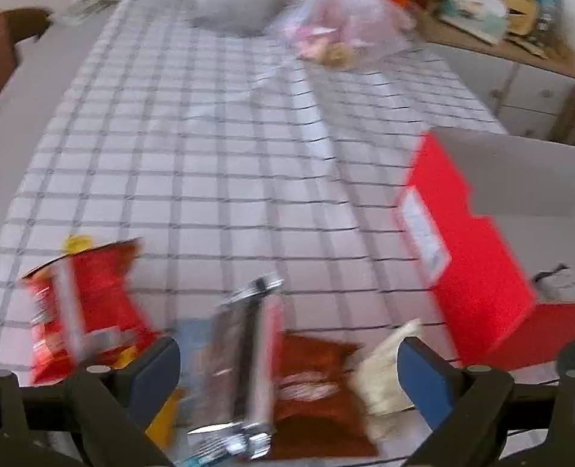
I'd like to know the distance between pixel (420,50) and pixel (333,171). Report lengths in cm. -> 54.2 cm
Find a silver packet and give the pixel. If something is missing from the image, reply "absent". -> (244,365)
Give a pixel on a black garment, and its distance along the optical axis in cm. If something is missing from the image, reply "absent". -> absent
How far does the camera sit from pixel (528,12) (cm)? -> 104.1 cm
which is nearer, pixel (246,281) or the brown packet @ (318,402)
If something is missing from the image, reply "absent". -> the brown packet @ (318,402)
